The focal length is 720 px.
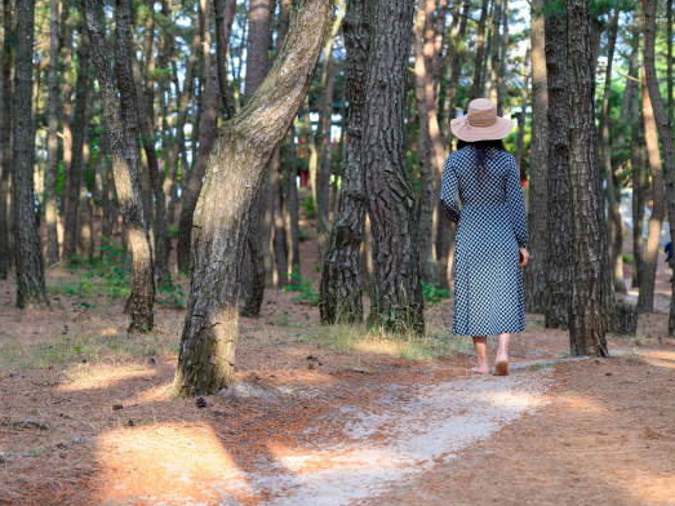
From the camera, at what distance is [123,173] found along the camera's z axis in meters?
8.62

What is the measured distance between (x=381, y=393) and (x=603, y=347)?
236cm

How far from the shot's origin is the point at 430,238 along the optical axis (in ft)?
57.1

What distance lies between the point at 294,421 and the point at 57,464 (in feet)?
5.12

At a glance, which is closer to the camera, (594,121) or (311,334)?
(594,121)

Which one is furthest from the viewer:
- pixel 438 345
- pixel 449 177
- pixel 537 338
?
pixel 537 338

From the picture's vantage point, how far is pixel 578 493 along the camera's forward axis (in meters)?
3.34

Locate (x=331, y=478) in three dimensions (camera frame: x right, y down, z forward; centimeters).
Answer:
(-3, 116, 375)

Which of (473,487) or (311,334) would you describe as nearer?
(473,487)

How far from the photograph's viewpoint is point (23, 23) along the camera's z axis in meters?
11.7

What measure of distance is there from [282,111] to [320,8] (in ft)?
3.10

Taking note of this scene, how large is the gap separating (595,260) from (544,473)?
3.33 meters

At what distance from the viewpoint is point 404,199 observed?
8.19 meters

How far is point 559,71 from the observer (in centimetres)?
968

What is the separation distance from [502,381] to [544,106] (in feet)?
24.1

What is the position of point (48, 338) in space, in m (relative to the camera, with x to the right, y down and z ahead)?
(-3.59, 1.07, 9.15)

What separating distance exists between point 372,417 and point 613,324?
681 cm

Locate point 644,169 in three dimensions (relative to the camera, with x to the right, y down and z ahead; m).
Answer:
(8.93, -2.42, 20.58)

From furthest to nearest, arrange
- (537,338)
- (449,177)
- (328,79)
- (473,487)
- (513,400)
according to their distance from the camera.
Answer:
(328,79) > (537,338) > (449,177) > (513,400) > (473,487)

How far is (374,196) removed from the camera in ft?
27.1

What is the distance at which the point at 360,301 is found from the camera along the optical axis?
30.4 feet

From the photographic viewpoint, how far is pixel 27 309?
467 inches

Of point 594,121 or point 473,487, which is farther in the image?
point 594,121
